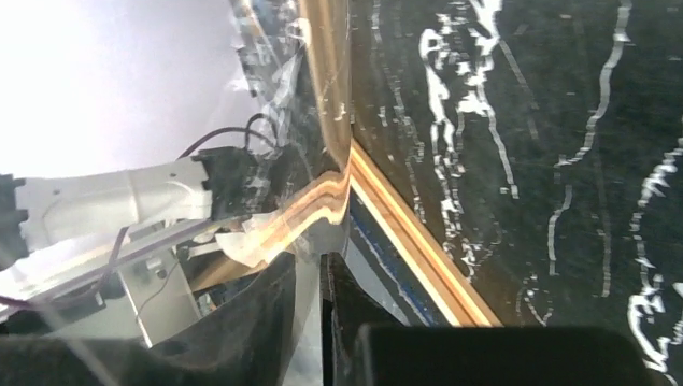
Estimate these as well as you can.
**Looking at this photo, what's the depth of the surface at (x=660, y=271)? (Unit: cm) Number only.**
15.5

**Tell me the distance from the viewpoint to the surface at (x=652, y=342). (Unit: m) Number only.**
0.172

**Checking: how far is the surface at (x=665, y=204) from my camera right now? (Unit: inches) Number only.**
5.7

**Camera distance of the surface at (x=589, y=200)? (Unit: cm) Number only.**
17.3

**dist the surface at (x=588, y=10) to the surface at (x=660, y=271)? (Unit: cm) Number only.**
8.8

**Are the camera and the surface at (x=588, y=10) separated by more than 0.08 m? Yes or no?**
Yes

